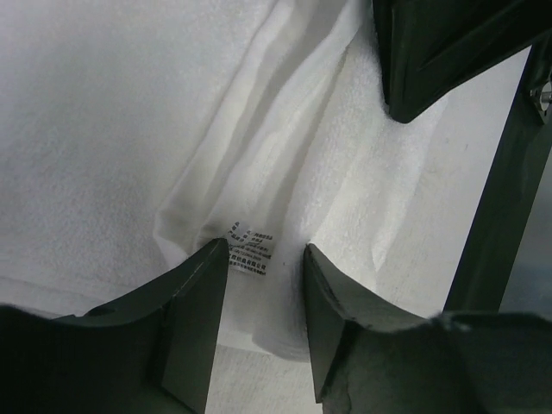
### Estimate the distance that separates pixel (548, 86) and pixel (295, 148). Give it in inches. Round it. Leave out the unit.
14

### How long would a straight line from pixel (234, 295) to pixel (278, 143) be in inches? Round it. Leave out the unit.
3

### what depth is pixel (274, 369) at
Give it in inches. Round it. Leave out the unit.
8

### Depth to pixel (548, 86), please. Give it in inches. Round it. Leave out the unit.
14

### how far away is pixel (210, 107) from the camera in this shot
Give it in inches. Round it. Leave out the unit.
5

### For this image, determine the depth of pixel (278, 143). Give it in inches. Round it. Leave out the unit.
6

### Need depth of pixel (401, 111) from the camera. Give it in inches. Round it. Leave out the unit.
7

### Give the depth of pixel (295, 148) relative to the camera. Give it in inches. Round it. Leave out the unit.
6

